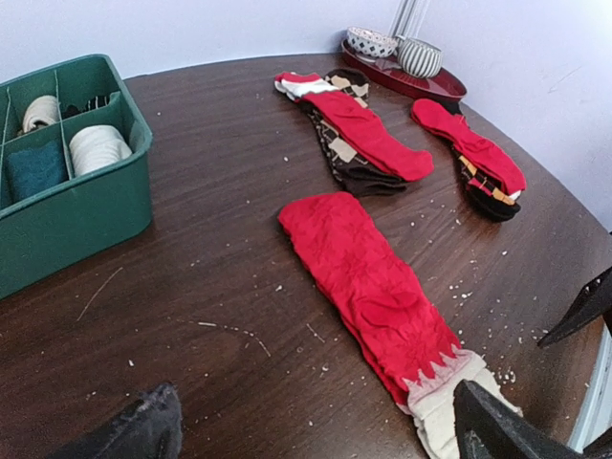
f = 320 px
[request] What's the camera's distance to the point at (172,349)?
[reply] 19.2 centimetres
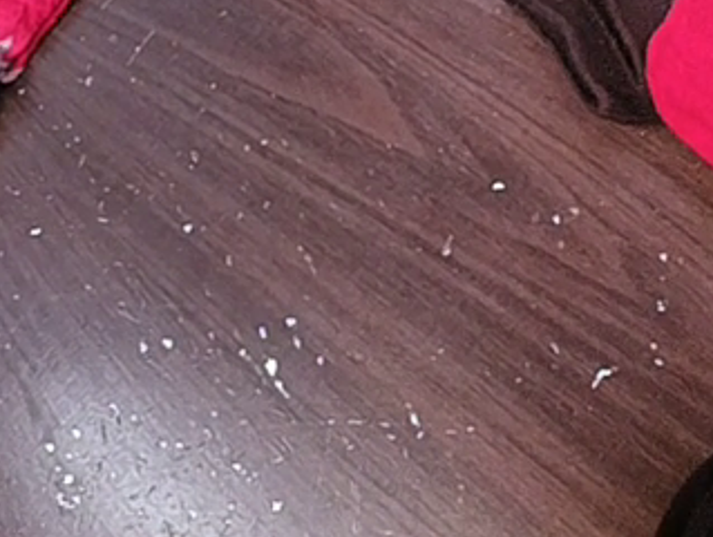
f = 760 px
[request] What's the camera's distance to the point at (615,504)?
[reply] 19.7 centimetres
